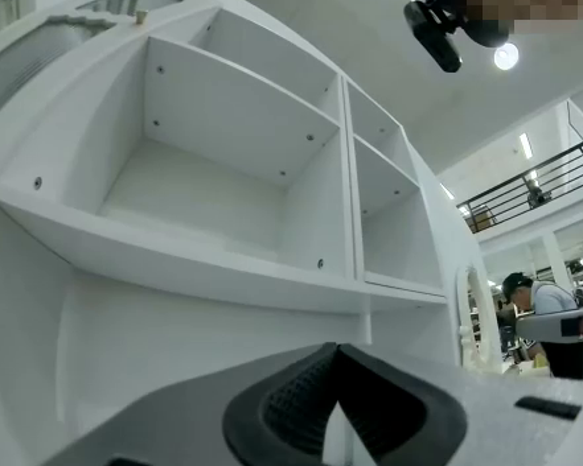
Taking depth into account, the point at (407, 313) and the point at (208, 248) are 470 mm apart.
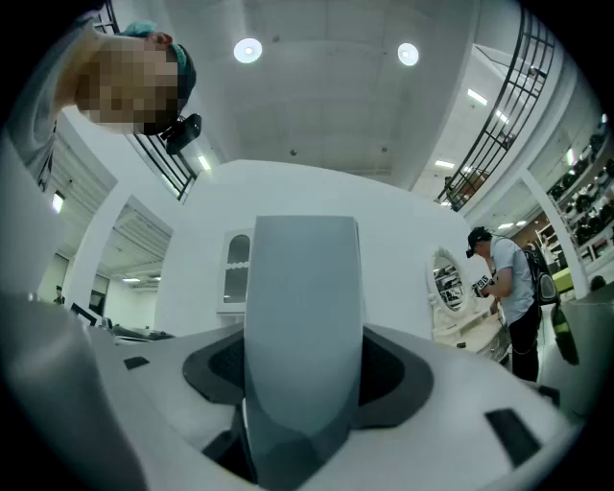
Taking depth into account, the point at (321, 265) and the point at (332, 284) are 15 mm apart.
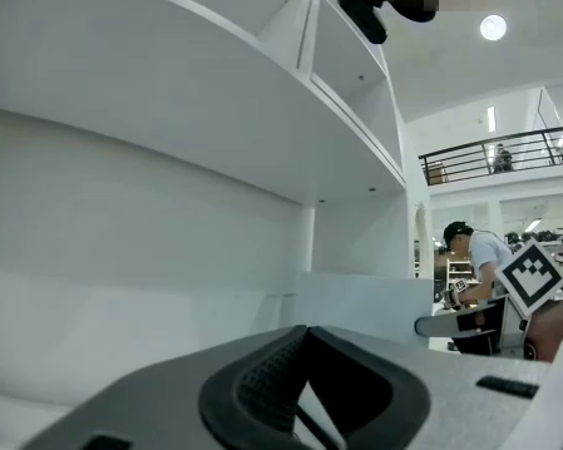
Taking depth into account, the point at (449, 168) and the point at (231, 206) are 4658 mm apart.
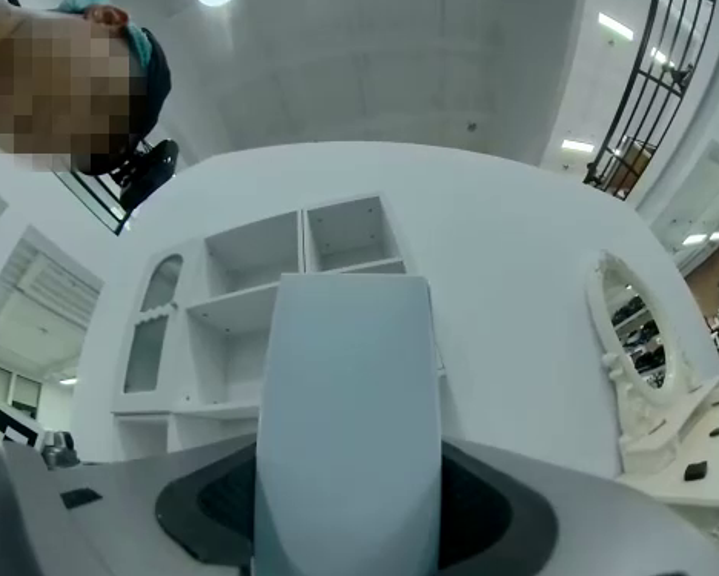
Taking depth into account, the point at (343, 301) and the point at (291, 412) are 53 mm apart.
